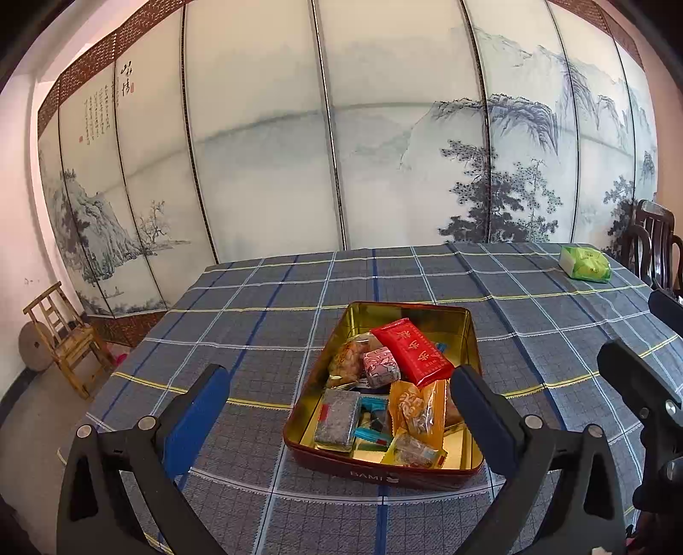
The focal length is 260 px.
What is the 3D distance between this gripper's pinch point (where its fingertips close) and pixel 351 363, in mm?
171

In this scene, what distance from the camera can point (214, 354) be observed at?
386 mm

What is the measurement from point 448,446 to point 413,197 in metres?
0.725

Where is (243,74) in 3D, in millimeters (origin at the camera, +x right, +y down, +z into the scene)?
(-316, -707, 597)

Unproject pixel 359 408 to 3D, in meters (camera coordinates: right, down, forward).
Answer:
(0.020, 0.120, 0.248)

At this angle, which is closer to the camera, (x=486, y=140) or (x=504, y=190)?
(x=486, y=140)

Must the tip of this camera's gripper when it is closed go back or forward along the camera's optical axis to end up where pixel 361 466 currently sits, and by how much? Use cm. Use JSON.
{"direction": "forward", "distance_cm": 4.6}

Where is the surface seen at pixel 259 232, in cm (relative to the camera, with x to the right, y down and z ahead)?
(-28.1, -20.2, 87.3)

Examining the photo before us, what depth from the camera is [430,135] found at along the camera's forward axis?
66.4cm

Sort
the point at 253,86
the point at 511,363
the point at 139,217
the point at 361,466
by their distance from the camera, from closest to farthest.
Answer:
the point at 361,466 < the point at 511,363 < the point at 253,86 < the point at 139,217

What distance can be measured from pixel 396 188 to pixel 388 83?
0.348m

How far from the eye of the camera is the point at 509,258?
57.8 cm

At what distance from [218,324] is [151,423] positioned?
0.443 metres

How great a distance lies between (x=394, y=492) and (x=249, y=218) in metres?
0.873

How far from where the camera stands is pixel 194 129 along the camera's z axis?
694 mm

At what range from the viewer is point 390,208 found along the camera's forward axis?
2.614ft

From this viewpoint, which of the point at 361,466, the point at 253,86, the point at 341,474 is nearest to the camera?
the point at 361,466

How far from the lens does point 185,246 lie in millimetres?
948

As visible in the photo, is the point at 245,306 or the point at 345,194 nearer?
the point at 245,306

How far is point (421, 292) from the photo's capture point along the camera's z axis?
19.14 inches

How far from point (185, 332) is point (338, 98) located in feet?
2.463

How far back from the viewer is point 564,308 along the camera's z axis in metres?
0.363

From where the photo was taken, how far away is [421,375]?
266mm

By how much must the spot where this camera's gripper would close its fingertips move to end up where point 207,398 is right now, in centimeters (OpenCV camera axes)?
(-5.0, 0.6, -4.5)

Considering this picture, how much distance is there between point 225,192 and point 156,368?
2.160 ft

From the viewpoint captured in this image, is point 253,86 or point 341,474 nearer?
point 341,474

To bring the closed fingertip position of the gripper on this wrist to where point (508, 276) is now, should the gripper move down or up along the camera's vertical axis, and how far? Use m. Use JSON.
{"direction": "up", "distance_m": 0.067}
